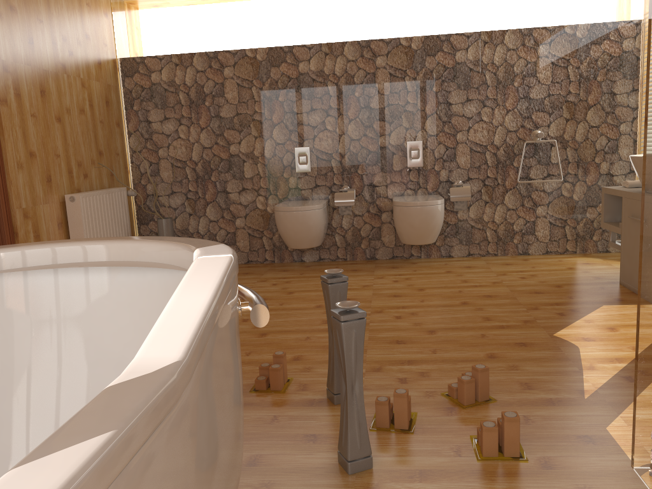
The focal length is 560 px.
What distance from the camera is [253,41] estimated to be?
4.37m

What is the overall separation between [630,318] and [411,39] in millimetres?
2549

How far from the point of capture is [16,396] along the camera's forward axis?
142 cm

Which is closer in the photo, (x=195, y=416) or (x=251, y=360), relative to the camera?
(x=195, y=416)

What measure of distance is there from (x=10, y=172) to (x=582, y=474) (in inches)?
124

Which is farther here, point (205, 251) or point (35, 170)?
point (35, 170)

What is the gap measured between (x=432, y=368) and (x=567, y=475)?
82cm

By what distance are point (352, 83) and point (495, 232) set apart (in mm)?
1608

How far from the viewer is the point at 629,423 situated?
1775 mm

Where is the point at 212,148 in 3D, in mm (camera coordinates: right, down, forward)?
(-915, -777, 4547)

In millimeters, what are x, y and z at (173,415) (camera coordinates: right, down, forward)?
(-211, 237, 783)

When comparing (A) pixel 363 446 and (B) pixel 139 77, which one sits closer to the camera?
(A) pixel 363 446

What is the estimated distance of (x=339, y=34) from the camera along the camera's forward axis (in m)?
4.30

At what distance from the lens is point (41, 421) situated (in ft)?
4.68

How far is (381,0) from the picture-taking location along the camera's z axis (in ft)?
13.9

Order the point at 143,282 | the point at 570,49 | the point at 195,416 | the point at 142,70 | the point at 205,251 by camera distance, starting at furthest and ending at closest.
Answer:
1. the point at 142,70
2. the point at 570,49
3. the point at 143,282
4. the point at 205,251
5. the point at 195,416

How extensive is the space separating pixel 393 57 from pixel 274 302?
7.00ft

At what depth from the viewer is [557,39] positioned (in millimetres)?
4147

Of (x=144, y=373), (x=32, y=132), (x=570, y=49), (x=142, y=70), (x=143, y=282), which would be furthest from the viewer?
(x=142, y=70)

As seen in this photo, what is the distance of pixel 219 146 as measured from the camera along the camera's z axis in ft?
14.9

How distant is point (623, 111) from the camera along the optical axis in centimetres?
418

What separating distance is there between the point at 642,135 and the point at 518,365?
2807 millimetres

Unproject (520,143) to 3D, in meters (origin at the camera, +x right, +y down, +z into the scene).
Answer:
(1.48, -0.77, 4.29)
